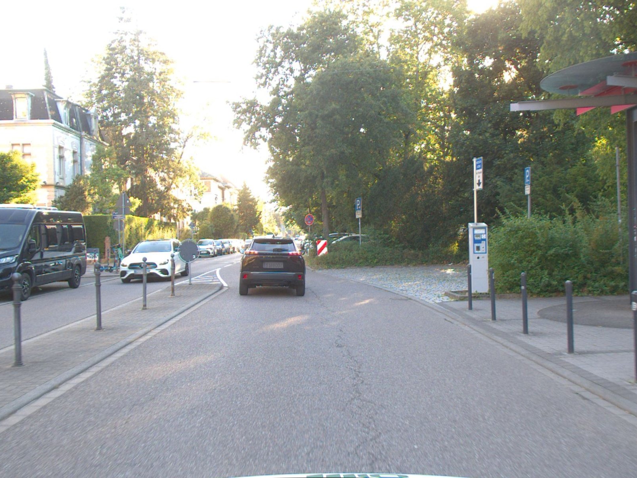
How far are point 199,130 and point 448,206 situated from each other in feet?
140

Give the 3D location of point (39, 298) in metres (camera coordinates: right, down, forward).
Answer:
(-7.73, 1.59, 17.89)

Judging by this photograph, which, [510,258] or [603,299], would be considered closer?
[603,299]

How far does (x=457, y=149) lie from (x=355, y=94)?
5534 mm

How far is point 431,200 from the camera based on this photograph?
1247 inches

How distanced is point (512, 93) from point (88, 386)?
28266 millimetres

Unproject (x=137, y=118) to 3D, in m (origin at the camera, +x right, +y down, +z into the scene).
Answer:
(-16.86, -10.71, 60.01)

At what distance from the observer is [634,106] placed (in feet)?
42.3

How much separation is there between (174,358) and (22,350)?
2387 millimetres

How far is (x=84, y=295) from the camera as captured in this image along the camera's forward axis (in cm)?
1857

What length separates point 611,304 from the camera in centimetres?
1326

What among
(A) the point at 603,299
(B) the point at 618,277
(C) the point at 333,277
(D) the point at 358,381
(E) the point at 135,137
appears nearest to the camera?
(D) the point at 358,381

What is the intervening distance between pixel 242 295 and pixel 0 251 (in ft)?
20.9

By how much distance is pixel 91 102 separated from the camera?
70.2m

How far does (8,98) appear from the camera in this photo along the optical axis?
51693 millimetres

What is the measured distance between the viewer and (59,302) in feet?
53.9

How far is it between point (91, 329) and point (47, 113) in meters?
45.8

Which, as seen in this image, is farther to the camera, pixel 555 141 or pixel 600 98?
pixel 555 141

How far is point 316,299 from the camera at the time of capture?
638 inches

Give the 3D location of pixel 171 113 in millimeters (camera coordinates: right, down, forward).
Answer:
(-14464, -11760, 63313)

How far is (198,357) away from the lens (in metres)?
8.13

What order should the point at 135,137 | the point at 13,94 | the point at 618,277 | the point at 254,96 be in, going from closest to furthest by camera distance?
the point at 618,277 → the point at 254,96 → the point at 13,94 → the point at 135,137

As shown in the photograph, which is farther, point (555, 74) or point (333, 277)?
point (333, 277)
